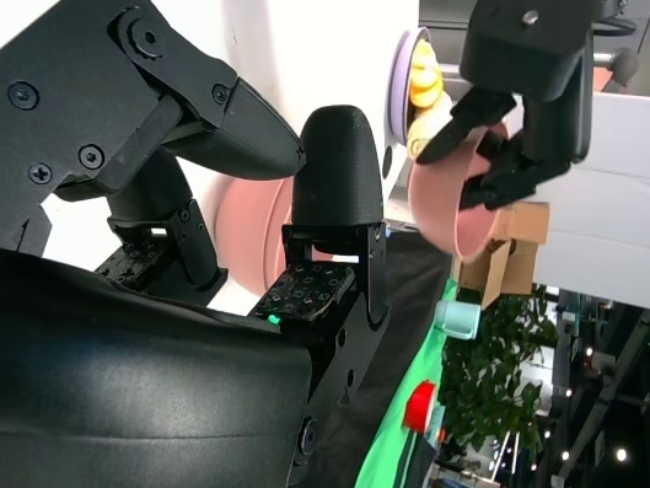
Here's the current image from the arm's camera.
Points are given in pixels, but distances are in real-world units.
The estimated distance from the spot at pixel column 361, row 406 to the spot at pixel column 477, row 300 is 52 inches.
The camera is separated from the spot at pixel column 297, row 4 by 16 inches.
By my estimate, the spot at pixel column 630, row 68 is 77 inches from the camera.
The distance from the camera to the spot at pixel column 412, row 433 is 42 inches.
The segment joining the spot at pixel column 322, row 466 and the spot at pixel column 630, row 68 has a length of 79 inches.
